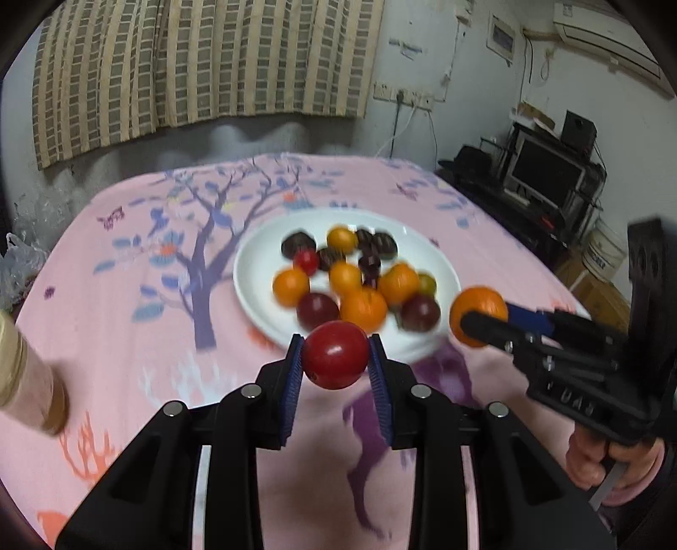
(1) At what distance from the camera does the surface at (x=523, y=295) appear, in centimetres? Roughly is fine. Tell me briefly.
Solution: Its depth is about 32 centimeters.
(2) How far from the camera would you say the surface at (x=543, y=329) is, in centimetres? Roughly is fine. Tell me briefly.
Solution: It's 14 centimeters away.
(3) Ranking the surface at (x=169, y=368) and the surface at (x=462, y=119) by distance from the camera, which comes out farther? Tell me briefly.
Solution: It's the surface at (x=462, y=119).
